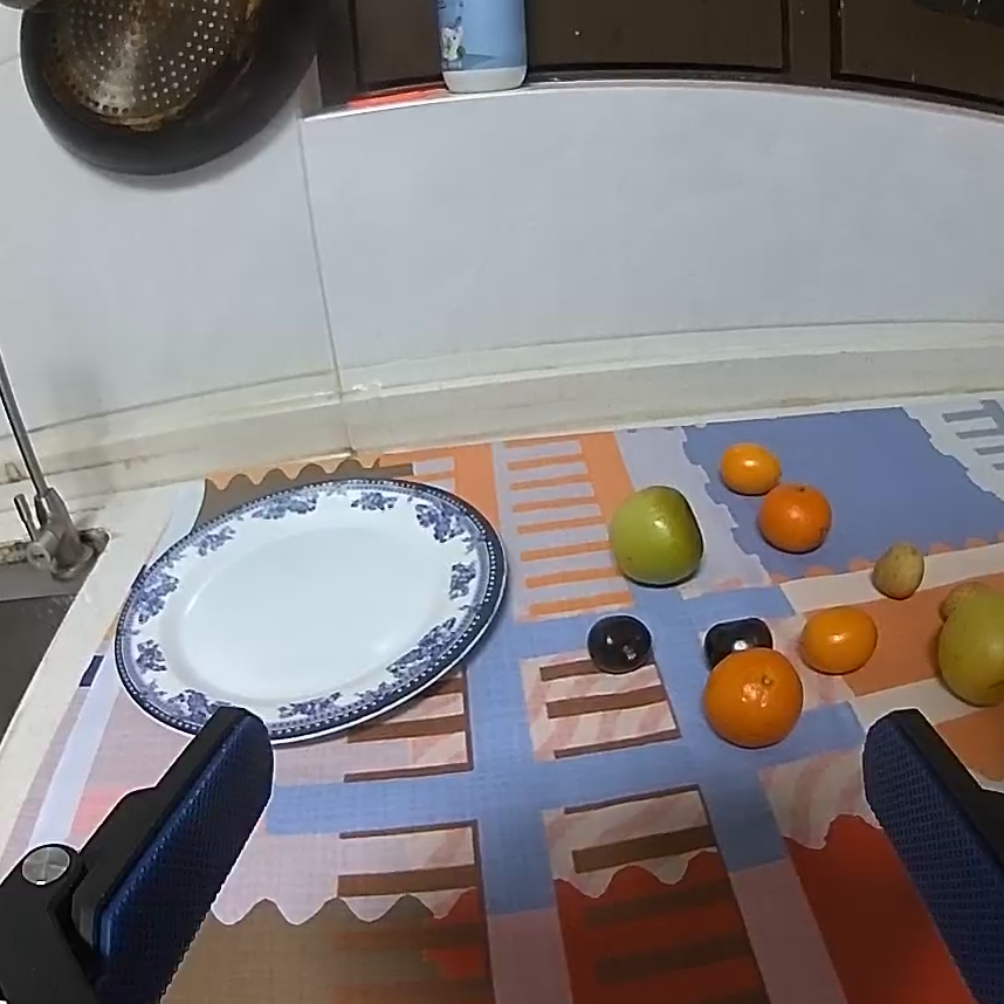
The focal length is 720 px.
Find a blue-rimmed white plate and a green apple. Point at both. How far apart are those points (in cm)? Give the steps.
Blue-rimmed white plate: pixel (313, 610), depth ≈ 36.2 cm
Green apple: pixel (657, 541), depth ≈ 34.8 cm
Gap across the image ≈ 18.2 cm
Depth gap = 36.2 - 34.8 = 1.4 cm
Straight-line distance = sqrt(gap across the image^2 + depth gap^2) = sqrt(18.2^2 + 1.4^2) = 18.3 cm
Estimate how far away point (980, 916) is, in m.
0.07
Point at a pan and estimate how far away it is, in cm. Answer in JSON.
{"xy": [188, 45], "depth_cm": 32.3}
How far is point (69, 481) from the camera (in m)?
0.48
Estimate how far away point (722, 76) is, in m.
0.48
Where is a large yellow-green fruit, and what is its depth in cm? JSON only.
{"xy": [988, 652], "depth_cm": 26.3}
